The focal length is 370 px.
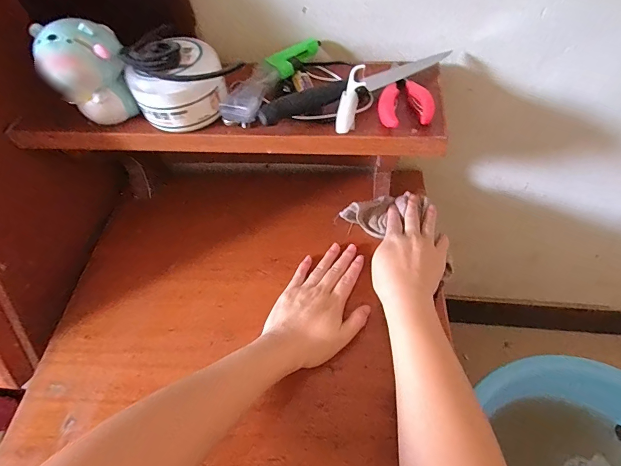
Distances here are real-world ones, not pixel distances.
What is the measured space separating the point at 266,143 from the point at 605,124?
0.451 metres

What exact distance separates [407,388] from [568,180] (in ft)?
1.475

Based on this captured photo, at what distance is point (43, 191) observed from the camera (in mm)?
468

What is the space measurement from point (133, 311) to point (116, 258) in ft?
0.404

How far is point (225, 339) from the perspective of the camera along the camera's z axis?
0.447m

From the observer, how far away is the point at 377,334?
1.388 ft

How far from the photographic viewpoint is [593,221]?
613mm

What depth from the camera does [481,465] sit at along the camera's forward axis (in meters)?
0.260

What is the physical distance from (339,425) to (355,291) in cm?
15.2

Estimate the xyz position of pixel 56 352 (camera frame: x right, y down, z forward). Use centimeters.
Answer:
(-29.6, 14.0, 45.1)

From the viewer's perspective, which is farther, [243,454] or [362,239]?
[362,239]

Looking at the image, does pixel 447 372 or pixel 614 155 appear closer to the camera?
pixel 447 372

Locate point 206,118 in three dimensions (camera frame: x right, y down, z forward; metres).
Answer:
(-0.108, -0.120, 0.392)

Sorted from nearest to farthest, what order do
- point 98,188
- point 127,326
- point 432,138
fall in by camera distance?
point 432,138 < point 127,326 < point 98,188

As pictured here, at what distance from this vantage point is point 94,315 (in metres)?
0.478

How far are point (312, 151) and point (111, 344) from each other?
32.8 centimetres

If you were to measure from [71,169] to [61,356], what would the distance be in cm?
23.1

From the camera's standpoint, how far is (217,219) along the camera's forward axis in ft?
2.102

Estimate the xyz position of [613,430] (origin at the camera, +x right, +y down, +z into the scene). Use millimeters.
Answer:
(433, 282, 509)

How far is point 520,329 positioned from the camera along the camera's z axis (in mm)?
936

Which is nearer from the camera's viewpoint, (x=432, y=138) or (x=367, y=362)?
(x=432, y=138)

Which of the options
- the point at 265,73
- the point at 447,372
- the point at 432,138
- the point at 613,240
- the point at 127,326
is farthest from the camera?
the point at 613,240

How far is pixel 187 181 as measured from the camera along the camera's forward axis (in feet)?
2.037
